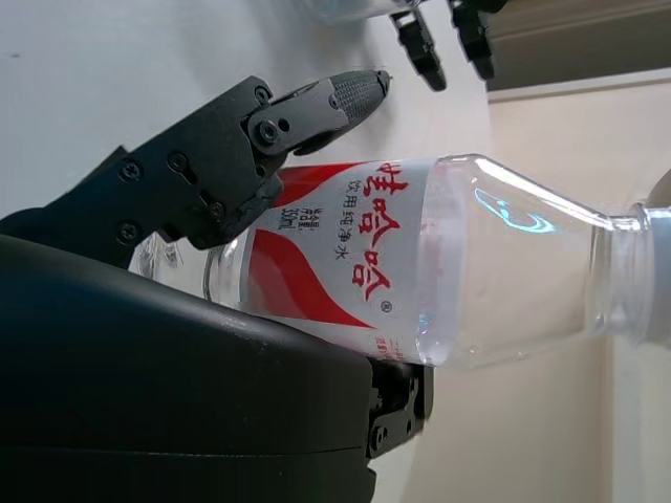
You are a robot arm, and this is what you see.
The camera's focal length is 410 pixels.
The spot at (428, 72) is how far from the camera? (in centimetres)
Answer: 38.8 cm
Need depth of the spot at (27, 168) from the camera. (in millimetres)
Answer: 165 mm
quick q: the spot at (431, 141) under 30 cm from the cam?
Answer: no
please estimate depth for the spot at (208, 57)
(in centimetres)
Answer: 24.3 cm
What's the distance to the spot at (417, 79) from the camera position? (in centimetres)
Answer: 52.1 cm
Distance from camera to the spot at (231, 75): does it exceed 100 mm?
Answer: yes
